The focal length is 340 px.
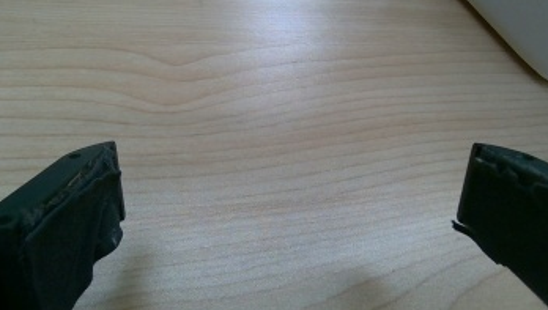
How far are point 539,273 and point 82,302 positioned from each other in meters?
0.115

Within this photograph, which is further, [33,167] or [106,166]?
[33,167]

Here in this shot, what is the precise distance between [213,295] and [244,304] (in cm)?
1.0

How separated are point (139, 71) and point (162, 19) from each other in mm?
40

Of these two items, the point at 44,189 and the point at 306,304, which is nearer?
the point at 44,189

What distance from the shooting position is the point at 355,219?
12.8 cm

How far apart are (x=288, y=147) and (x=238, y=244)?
0.046m

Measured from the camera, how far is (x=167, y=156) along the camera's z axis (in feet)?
0.426

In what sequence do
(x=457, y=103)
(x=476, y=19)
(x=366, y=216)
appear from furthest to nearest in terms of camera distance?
(x=476, y=19), (x=457, y=103), (x=366, y=216)

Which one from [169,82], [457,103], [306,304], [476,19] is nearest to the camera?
[306,304]

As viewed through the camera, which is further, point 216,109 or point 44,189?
point 216,109

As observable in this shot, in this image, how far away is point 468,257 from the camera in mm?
127

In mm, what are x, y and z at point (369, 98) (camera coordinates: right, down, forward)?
(45, -27, 166)

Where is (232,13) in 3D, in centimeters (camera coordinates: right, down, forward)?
(-2.3, -7.9, 18.7)

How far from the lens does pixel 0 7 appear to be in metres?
0.161

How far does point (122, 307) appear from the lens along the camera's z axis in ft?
0.323

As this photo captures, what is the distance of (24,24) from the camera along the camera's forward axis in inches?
6.18

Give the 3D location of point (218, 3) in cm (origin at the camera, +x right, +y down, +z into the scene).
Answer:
(-3.2, -8.6, 19.0)

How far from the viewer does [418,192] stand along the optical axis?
0.140m

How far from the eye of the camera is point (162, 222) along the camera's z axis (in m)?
0.115

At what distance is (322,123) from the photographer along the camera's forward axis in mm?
152

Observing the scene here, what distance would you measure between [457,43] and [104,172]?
208mm
